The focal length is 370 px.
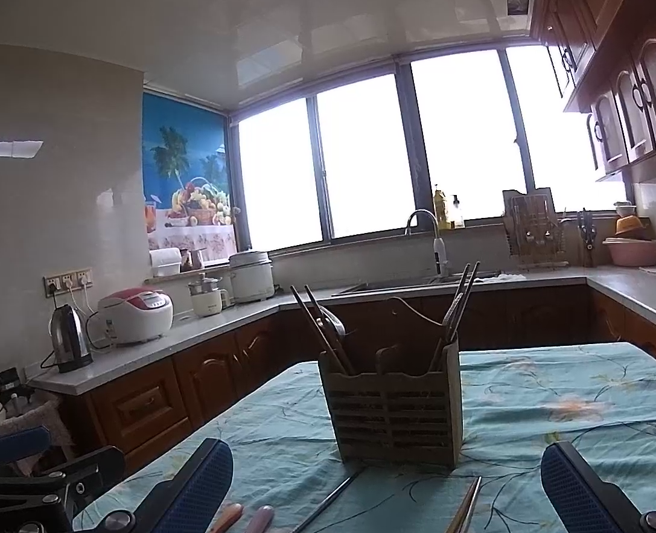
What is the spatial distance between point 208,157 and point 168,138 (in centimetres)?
39.5

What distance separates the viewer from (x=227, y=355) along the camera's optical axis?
1.452m

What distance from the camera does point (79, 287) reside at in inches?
54.34

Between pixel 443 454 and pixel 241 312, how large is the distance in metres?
1.538

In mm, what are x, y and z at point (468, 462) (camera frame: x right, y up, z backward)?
(150, -210, -341)

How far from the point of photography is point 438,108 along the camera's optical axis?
2134 millimetres

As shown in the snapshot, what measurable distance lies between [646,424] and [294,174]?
8.182 ft

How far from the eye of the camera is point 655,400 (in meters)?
0.333

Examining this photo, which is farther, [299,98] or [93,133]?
[299,98]

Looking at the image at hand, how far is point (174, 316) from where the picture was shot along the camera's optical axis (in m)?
1.822

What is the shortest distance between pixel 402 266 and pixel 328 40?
1457mm

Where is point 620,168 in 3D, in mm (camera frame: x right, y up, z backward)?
(1232, 504, -1219)

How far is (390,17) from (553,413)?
6.806ft

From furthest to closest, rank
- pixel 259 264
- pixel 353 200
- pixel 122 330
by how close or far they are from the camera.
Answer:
pixel 353 200 > pixel 259 264 > pixel 122 330

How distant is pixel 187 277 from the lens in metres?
1.964

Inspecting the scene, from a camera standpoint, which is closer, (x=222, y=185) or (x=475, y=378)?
(x=475, y=378)

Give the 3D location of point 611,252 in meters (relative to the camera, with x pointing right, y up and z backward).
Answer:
(1.373, 0.133, -1.452)

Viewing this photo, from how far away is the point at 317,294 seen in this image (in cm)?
205.3

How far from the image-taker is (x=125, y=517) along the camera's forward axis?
64 millimetres

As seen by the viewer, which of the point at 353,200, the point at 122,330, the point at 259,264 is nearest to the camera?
the point at 122,330

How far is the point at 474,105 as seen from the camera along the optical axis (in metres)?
2.037

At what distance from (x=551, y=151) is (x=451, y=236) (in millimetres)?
844
